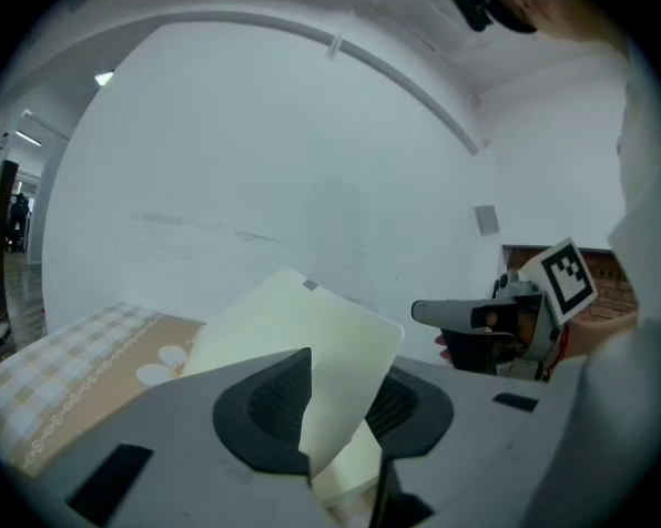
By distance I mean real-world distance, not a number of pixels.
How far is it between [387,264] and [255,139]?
66.0cm

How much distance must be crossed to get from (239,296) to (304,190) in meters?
0.40

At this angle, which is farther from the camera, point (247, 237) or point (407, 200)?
point (407, 200)

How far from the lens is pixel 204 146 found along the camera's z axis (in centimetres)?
38.7

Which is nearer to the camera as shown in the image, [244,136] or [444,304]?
[444,304]

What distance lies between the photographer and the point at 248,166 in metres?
0.45

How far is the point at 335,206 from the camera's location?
56.1 centimetres

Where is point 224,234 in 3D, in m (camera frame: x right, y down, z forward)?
(-0.310, -0.088, 0.440)

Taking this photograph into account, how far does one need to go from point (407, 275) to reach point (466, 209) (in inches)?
27.68

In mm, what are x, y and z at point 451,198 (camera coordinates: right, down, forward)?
(705, -388, 821)

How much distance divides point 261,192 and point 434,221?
79.1 centimetres

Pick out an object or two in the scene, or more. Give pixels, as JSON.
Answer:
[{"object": "cover", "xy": [302, 320]}]

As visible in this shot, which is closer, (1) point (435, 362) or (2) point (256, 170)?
(2) point (256, 170)

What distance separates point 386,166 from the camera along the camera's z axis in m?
0.63

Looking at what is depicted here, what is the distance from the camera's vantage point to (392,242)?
0.66 m

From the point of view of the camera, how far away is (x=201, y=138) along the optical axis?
14.89 inches

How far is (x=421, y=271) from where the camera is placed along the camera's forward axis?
74.5 cm

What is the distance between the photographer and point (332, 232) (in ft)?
1.85
